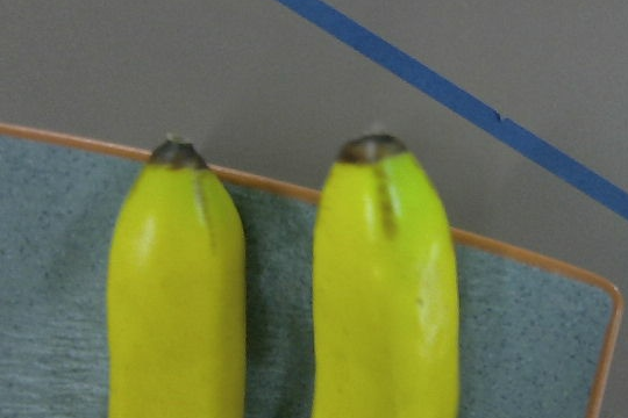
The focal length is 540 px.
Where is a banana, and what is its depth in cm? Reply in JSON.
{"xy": [177, 259], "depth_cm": 14.8}
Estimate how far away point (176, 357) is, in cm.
15.2
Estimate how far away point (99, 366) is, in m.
0.176
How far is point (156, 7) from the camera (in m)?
0.220
